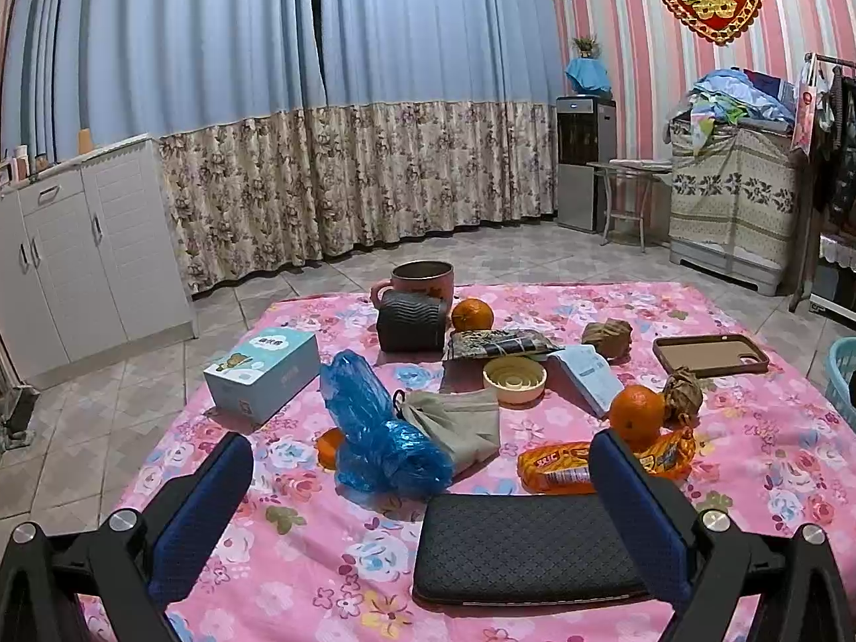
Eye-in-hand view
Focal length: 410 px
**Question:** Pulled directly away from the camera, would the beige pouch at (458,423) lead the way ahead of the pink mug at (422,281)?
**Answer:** No

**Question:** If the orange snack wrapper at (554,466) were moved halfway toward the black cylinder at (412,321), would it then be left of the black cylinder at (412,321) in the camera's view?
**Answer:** No

